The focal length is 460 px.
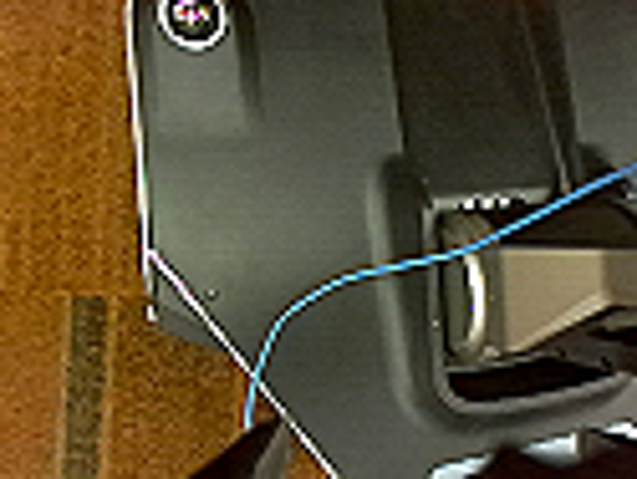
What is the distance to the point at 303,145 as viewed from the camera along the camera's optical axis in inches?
15.72

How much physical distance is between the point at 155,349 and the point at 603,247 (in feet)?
1.95

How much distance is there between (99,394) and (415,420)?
0.48m

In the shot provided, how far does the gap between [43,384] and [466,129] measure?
631 millimetres

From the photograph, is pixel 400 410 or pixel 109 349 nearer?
pixel 400 410

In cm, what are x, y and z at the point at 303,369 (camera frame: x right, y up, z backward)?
(-1.2, -10.5, -37.4)

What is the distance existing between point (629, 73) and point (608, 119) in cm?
6.1

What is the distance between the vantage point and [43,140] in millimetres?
640

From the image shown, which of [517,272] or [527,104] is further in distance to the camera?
[527,104]

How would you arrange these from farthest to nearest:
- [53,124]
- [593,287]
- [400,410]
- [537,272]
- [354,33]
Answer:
[53,124], [354,33], [400,410], [537,272], [593,287]

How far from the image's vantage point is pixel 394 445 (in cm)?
37.7

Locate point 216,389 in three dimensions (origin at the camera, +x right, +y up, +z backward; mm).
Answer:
(-146, -217, -680)

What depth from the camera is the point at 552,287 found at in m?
0.26

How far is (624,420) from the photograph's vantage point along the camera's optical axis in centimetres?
42.4

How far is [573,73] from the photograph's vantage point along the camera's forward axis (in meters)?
0.45

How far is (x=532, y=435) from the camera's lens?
1.314 ft

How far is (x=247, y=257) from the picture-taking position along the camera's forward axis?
38.2cm

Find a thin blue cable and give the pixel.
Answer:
(364, 272)
